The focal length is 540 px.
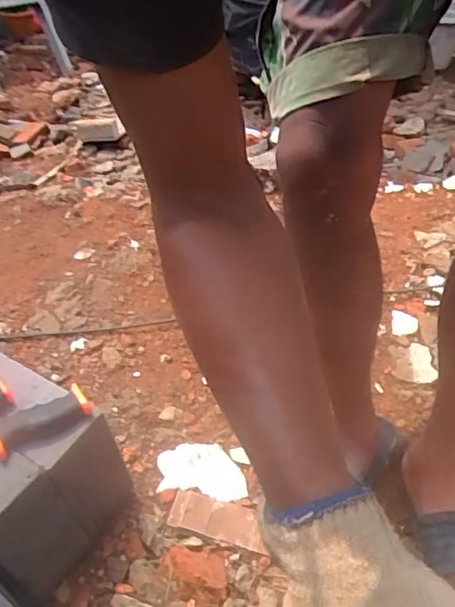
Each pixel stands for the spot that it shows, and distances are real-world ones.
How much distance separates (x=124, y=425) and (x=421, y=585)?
0.71 metres

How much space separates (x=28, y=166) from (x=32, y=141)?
0.753ft

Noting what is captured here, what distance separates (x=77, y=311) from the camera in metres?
1.11

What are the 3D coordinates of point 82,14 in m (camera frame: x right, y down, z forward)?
(-0.075, -0.148, 0.280)

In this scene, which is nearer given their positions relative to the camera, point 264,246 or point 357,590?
point 357,590

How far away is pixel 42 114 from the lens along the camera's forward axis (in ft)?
7.94

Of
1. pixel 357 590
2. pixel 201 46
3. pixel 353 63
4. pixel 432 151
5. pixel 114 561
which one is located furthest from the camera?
pixel 432 151

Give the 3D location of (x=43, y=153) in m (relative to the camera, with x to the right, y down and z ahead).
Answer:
(-0.704, -0.572, 2.052)

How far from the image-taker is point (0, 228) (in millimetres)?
1488

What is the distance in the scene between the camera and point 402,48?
502 mm

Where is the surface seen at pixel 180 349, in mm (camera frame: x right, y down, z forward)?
(-90, 88, 1011)

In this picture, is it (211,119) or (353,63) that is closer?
(211,119)

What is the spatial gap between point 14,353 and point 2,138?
149.5 centimetres

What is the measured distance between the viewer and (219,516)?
743 millimetres

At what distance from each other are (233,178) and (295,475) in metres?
0.18

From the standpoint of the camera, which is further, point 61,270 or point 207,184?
point 61,270

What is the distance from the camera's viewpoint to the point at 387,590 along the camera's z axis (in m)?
0.23

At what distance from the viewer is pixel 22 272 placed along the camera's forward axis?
1.28m

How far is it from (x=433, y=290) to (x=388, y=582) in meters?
0.95

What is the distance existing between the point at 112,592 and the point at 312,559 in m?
0.55

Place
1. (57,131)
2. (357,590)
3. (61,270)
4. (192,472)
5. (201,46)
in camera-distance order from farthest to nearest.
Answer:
(57,131), (61,270), (192,472), (201,46), (357,590)

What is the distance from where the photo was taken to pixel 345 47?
491mm

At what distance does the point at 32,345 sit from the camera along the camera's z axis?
1036 mm
